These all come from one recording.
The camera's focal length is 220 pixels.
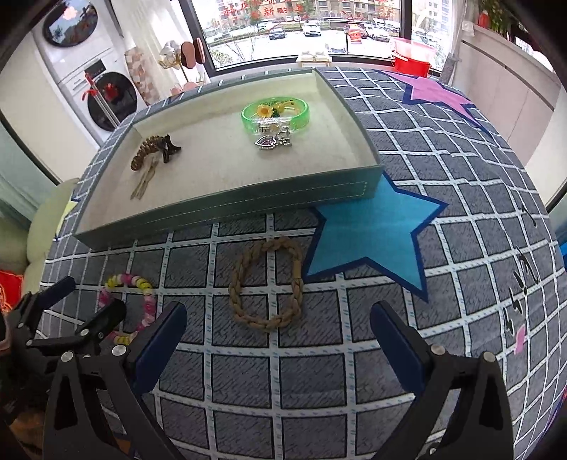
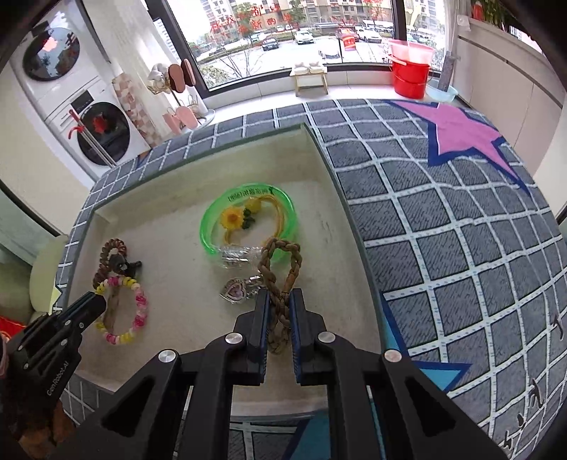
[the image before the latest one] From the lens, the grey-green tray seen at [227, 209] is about 0.150 m away.
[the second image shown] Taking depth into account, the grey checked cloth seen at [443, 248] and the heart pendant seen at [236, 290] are 0.152 m apart.
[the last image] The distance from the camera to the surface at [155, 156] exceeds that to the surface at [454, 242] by 0.166 m.
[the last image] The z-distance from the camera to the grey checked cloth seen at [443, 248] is 0.126 m.
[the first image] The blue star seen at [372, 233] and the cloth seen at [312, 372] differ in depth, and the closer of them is the cloth.
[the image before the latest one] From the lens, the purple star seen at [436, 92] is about 0.232 m away.
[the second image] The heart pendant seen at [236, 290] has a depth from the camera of 0.141 m.
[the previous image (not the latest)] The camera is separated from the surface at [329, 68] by 0.289 m.
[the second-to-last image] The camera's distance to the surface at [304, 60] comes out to 1.229 m.
